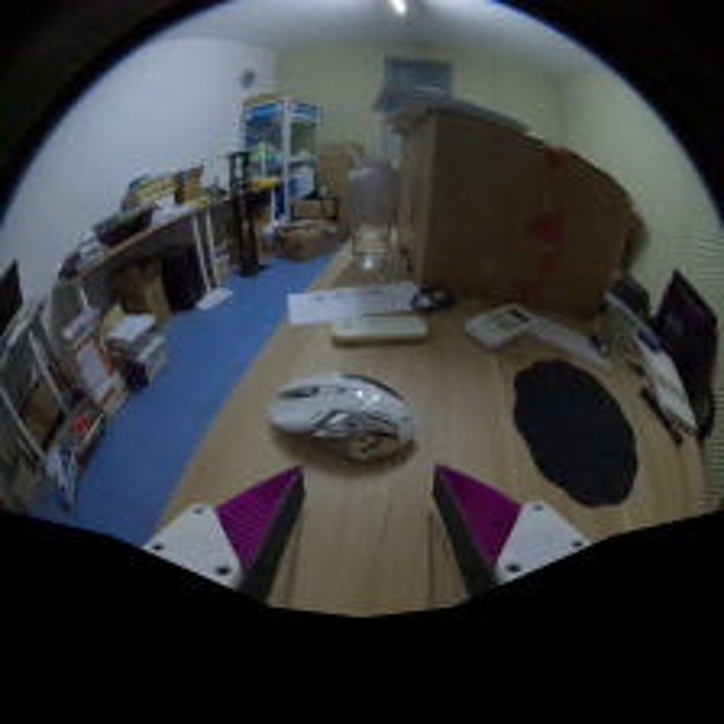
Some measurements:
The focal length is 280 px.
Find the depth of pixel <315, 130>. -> about 268 cm
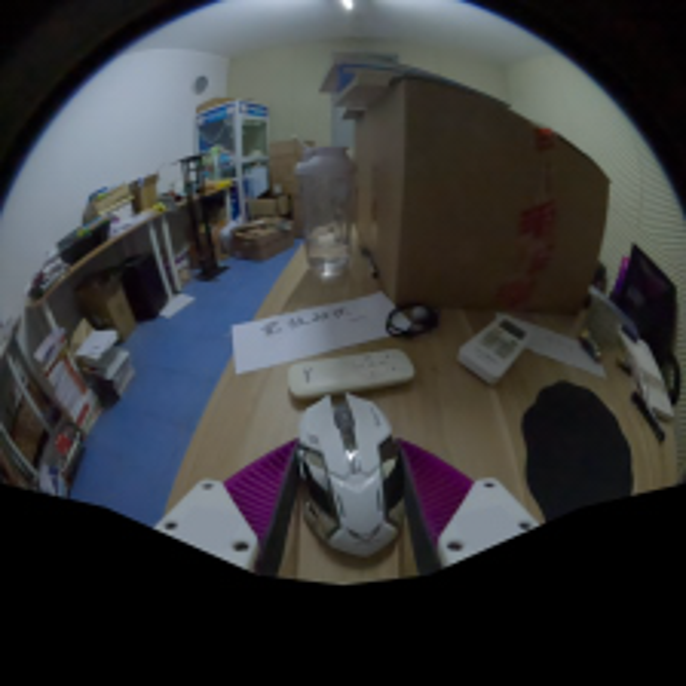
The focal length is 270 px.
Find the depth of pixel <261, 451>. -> about 20 cm
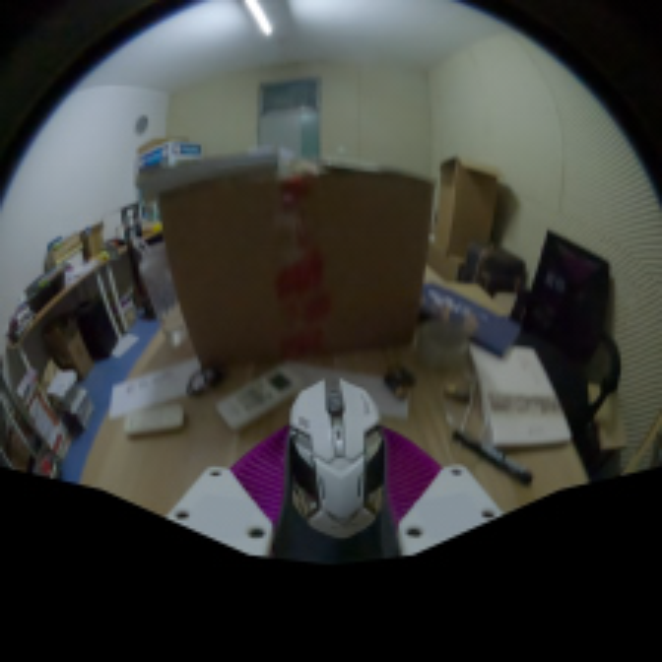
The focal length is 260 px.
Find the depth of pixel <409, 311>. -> about 46 cm
